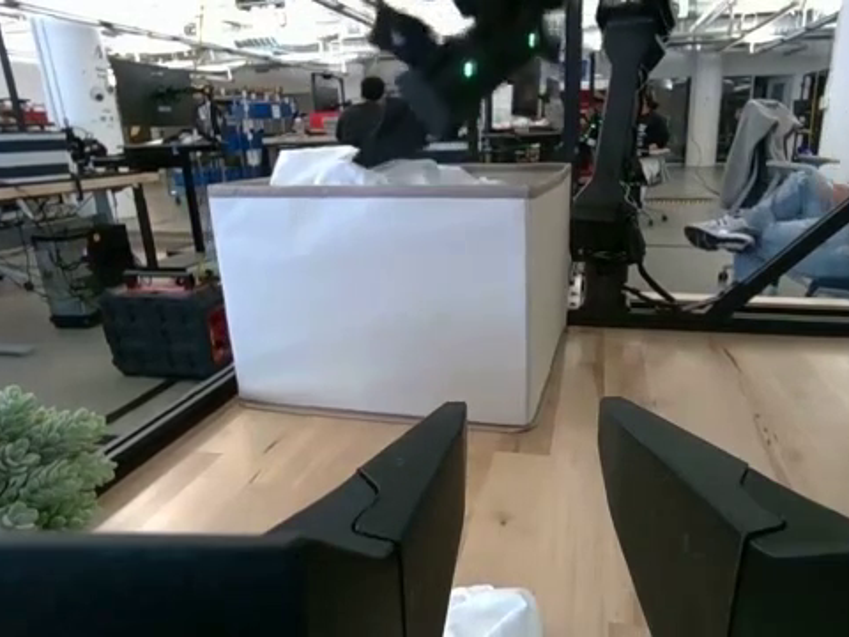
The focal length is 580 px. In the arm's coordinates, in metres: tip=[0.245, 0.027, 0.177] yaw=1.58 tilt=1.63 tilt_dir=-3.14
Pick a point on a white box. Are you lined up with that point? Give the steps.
White box: at (398, 282)
Going straight down, the gripper lands: below the image
Gap right in the image ~ -0.082 m
Gap up in the image ~ 0.371 m
Image right, in the arm's axes = (cos(yaw), sin(yaw)) = (cos(1.58), sin(1.58)) = (-0.009, 1.000)
Image up, in the arm's axes = (-sin(yaw), cos(yaw)) = (-1.000, -0.009)
Move = gap right * image right + gap up * image up = -0.082 * (-0.009, 1.000) + 0.371 * (-1.000, -0.009) = (-0.370, -0.085) m
Goal = tip + move = (0.245, 0.027) + (-0.370, -0.085) = (-0.125, -0.058) m
Length of the move = sqrt((-0.370)**2 + (-0.085)**2) = 0.380 m
Lined up (within 0.02 m)? 0.380 >= 0.02, so no
